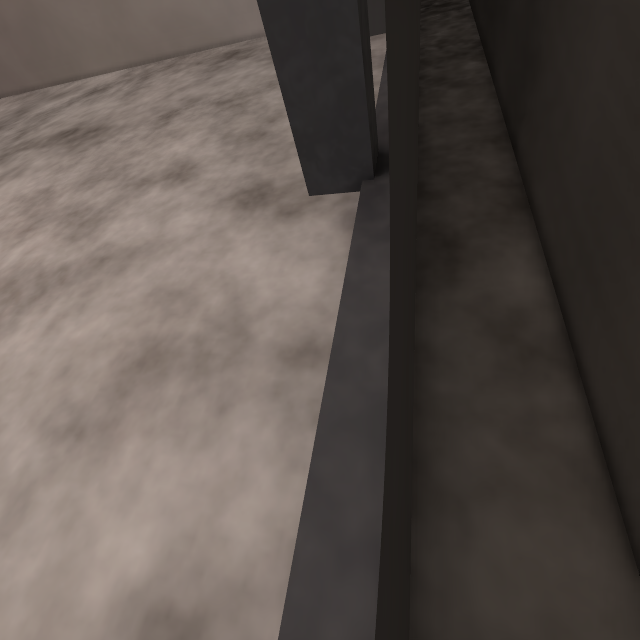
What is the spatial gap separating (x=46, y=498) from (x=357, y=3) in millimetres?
760

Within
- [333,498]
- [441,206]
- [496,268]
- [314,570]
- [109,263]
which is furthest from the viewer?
[109,263]

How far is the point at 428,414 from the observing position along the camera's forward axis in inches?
17.03

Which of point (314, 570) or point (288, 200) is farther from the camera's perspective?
point (288, 200)

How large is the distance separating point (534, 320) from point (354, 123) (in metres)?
0.389

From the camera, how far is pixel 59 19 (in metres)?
1.964

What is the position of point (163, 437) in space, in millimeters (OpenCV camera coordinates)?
(-229, 172, 494)

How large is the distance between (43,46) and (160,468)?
2.923 meters

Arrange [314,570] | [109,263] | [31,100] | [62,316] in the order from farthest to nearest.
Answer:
[31,100] → [109,263] → [62,316] → [314,570]

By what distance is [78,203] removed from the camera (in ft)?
3.448

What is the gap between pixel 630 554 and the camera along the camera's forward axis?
0.315 metres

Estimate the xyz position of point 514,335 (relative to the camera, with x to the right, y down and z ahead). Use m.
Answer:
(0.273, 0.022, 0.473)

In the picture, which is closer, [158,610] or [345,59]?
[158,610]

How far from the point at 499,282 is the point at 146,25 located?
2.472 meters

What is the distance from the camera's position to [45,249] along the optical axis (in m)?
0.916

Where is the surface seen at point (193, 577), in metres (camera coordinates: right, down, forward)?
(-0.142, 0.290, 0.379)

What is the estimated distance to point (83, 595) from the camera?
1.285ft

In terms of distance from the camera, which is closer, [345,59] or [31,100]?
[345,59]

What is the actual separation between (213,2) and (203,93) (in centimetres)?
76.1

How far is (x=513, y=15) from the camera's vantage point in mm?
751

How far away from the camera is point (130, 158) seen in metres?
1.186

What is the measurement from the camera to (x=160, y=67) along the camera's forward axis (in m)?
1.939

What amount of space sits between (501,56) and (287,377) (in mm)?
975
